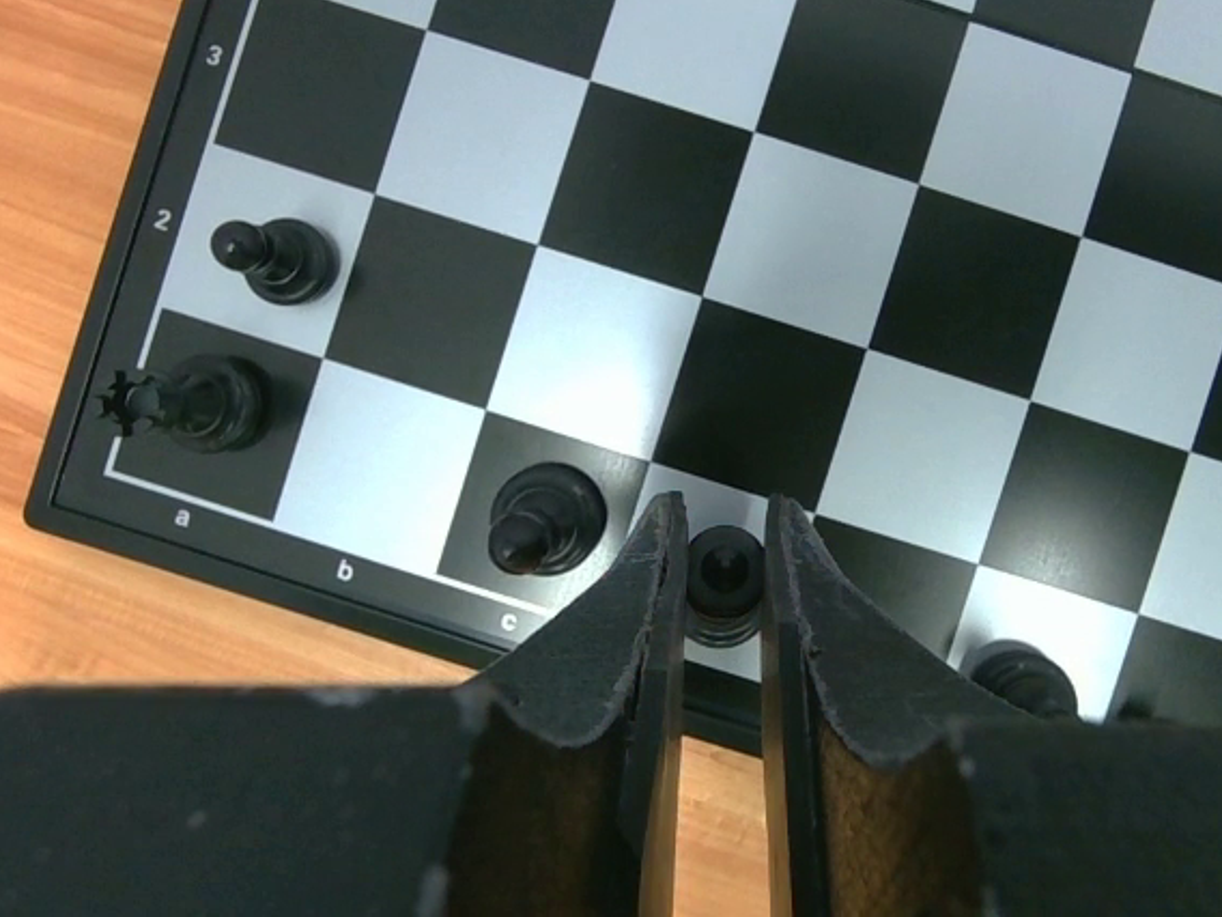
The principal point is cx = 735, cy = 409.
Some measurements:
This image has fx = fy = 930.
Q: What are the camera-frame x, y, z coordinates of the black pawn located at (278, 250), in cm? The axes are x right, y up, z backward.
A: (-7.8, 2.7, -15.9)
